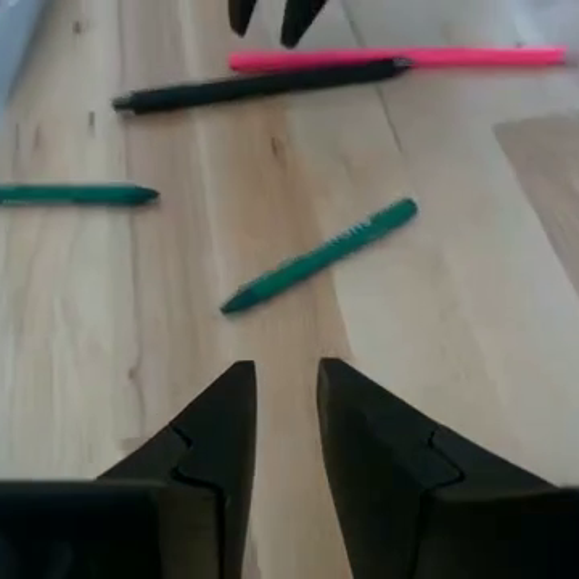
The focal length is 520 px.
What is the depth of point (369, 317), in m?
0.192
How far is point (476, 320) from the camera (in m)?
0.189
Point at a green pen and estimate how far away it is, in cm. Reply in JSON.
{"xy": [396, 214], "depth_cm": 20.7}
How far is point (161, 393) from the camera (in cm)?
18.3
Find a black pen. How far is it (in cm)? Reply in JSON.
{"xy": [176, 97], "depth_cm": 24.9}
